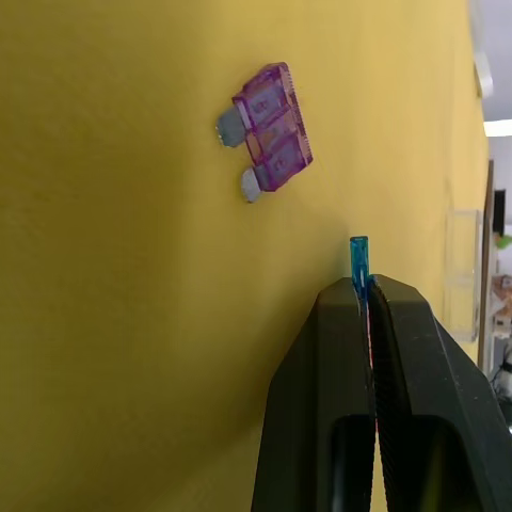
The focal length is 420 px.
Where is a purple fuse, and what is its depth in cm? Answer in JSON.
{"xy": [268, 129], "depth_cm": 7.7}
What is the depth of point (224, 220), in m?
0.071
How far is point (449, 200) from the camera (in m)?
0.316
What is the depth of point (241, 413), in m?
0.076
